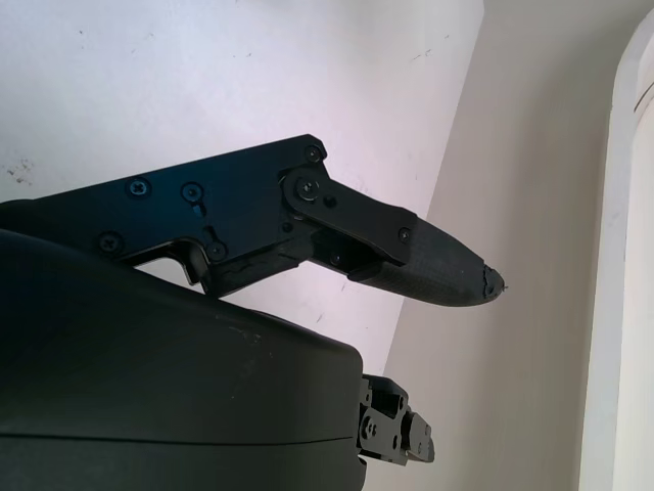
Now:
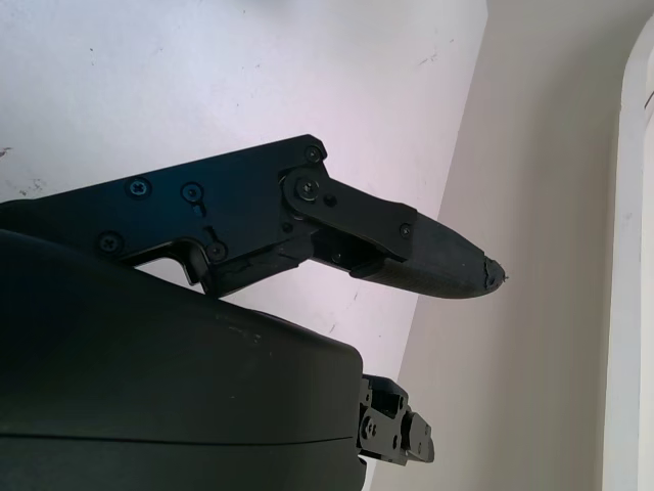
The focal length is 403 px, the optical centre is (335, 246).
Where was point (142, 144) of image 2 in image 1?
[132, 130]
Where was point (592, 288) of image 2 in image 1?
[577, 286]
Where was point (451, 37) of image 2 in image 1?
[446, 33]
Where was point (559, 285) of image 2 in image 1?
[545, 283]
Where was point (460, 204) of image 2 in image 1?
[451, 200]
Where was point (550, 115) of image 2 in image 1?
[542, 114]
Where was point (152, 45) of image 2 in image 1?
[143, 31]
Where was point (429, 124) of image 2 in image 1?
[422, 119]
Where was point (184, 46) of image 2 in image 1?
[176, 33]
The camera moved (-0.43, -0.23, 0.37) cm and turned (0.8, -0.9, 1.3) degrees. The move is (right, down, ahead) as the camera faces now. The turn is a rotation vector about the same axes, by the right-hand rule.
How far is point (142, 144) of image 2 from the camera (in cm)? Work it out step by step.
Match in image 1: (132, 130)
Lens distortion: small
With the camera's turn undone = (132, 130) rotated by (-0.8, 0.9, -1.3) degrees = (138, 141)
Parallax in x = 138 - 142 = -4 px, too small to triangulate
Depth by eye ≈ 21.0 cm
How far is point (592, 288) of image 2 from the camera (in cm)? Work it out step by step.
Match in image 1: (577, 286)
Lens distortion: small
With the camera's turn undone = (577, 286) rotated by (-0.8, 0.9, -1.3) degrees = (587, 286)
Parallax in x = 587 - 592 = -5 px, too small to triangulate
Depth by eye ≈ 55.4 cm
